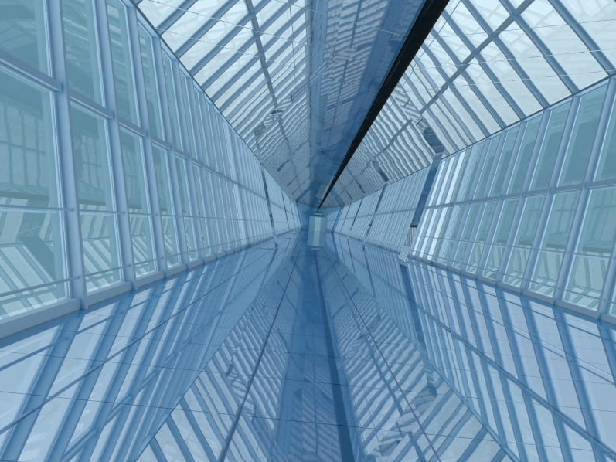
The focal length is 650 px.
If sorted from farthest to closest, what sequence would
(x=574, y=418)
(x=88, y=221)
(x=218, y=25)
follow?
(x=88, y=221) > (x=218, y=25) > (x=574, y=418)

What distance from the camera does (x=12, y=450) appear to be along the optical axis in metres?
3.22

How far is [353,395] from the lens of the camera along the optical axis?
476 cm

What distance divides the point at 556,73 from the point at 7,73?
28.9 meters

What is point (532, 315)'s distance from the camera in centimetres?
1083

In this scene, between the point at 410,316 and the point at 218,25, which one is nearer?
the point at 410,316

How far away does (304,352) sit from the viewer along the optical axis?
6.05m

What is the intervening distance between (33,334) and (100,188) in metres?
19.8

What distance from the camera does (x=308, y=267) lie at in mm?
17136

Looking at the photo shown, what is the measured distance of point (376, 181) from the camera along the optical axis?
147 ft

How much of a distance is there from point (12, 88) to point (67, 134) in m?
27.9

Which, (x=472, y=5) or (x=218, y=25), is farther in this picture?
(x=218, y=25)

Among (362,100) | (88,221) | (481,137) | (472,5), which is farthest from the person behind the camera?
(88,221)

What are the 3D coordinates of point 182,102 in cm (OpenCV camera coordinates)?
(-295, -288, 1521)

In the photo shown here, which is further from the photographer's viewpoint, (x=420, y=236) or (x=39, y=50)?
(x=39, y=50)

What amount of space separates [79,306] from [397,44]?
5161mm

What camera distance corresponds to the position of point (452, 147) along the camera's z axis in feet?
84.3

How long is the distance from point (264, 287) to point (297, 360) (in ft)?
18.0

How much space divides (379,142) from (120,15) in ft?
54.0

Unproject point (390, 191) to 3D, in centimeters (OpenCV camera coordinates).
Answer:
(548, -250, 4482)

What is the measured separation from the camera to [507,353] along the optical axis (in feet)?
23.0

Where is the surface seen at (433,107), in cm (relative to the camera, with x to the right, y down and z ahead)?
(288, -271, 1484)

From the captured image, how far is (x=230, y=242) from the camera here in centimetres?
2076
